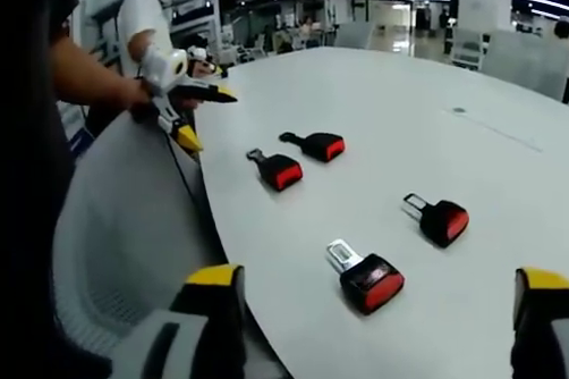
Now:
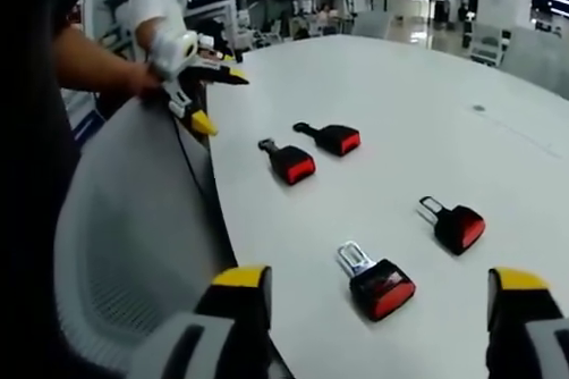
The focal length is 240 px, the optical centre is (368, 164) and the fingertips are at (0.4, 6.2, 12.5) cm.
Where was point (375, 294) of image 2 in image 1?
[364, 288]
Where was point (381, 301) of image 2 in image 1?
[371, 294]
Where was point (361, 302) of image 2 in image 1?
[351, 296]
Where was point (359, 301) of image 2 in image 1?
[350, 295]
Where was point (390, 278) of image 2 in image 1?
[379, 271]
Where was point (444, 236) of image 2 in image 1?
[430, 230]
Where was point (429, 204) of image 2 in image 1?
[412, 201]
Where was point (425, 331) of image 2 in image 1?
[416, 323]
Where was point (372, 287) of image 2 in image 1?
[362, 281]
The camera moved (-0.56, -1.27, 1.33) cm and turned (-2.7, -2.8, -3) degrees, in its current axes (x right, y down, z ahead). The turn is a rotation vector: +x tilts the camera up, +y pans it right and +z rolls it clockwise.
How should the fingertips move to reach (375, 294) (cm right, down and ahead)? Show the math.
In image 1: (364, 288)
Lens distortion: too large to triangulate
Depth ≈ 18.9 cm
Right of the camera ≈ 0.6 cm
Down from the camera ≈ 11.4 cm
Offset = (right, down, depth) - fingertips = (0.6, 11.4, 18.9) - (0.4, 6.2, 12.5) = (0.2, 5.2, 6.4) cm
Is that point where the fingertips would close? no
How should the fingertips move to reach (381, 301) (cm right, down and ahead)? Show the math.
In image 1: (371, 294)
Lens distortion: too large to triangulate
Depth ≈ 18.6 cm
Right of the camera ≈ 1.1 cm
Down from the camera ≈ 12.0 cm
Offset = (right, down, depth) - fingertips = (1.1, 12.0, 18.6) - (0.4, 6.2, 12.5) = (0.7, 5.8, 6.1) cm
Is that point where the fingertips would close? no
